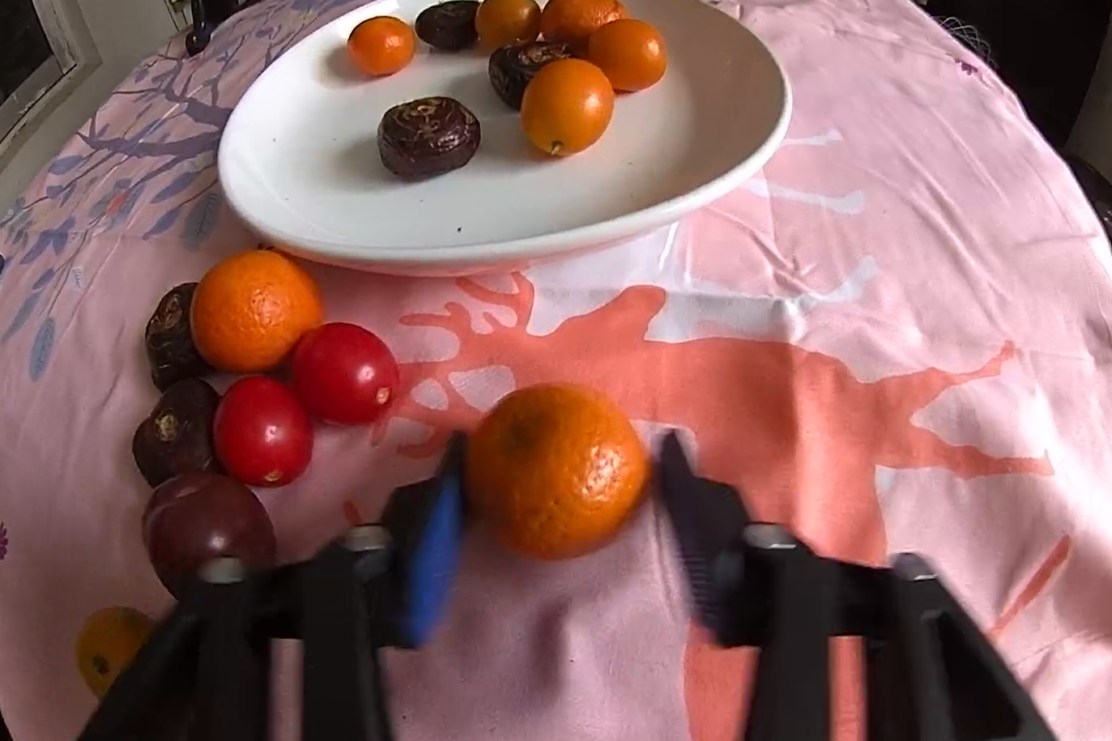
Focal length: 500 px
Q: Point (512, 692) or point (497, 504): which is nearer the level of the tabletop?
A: point (512, 692)
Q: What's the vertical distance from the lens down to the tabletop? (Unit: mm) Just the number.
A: 127
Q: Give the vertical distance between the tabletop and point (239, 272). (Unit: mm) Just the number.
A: 37
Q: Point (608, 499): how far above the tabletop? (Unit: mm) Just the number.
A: 28
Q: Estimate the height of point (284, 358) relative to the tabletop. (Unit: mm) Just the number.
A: 18
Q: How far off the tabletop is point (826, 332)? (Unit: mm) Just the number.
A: 0
